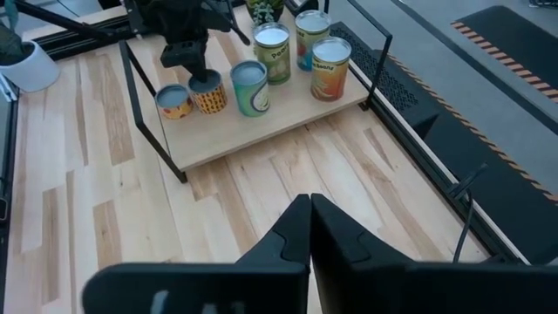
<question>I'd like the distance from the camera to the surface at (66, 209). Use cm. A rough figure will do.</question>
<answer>~52 cm.</answer>
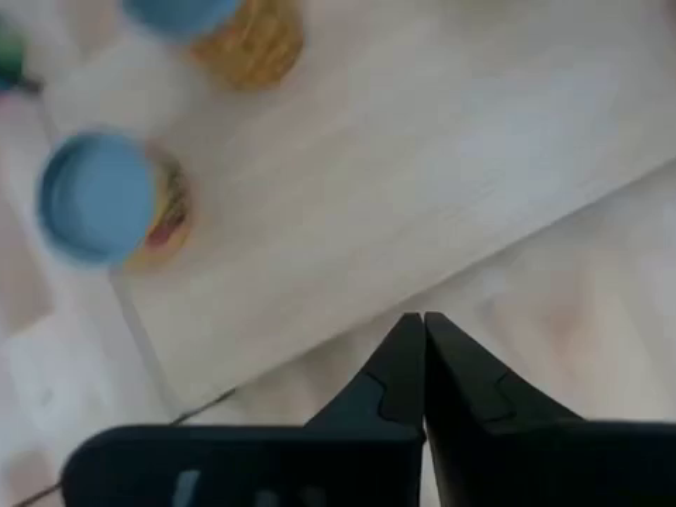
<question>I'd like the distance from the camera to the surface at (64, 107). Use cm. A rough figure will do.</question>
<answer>~27 cm.</answer>
